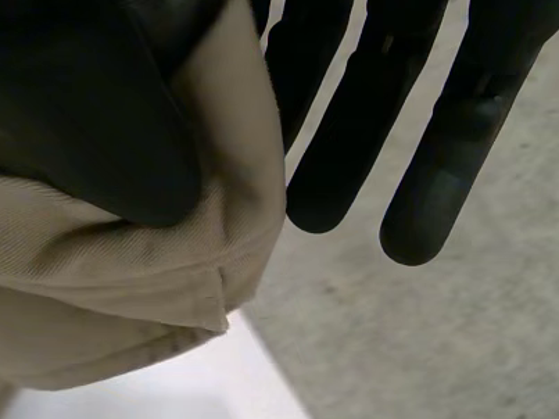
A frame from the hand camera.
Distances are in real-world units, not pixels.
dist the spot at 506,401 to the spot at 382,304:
17.2 centimeters
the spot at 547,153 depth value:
59.0 centimeters
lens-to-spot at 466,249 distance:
61.1 centimeters
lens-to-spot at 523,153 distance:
59.5 centimeters
